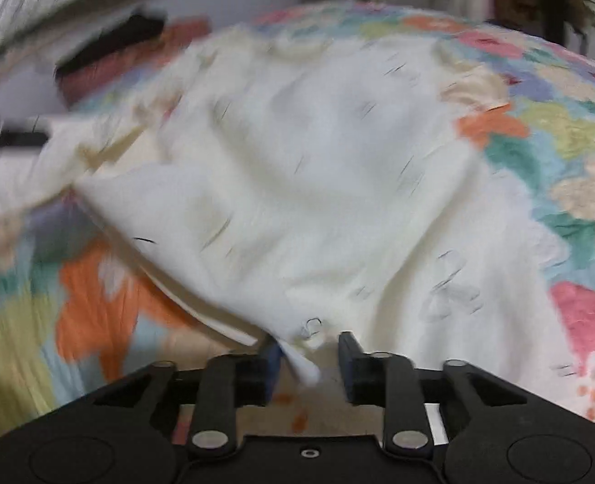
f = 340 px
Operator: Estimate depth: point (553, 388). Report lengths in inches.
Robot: 4.8 in
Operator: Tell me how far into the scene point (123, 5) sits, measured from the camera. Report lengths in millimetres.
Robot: 820 mm
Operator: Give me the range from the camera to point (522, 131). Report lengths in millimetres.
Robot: 292 mm
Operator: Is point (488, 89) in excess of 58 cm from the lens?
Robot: No
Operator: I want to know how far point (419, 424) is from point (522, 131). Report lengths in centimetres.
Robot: 35.5 cm
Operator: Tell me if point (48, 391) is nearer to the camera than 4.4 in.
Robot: No
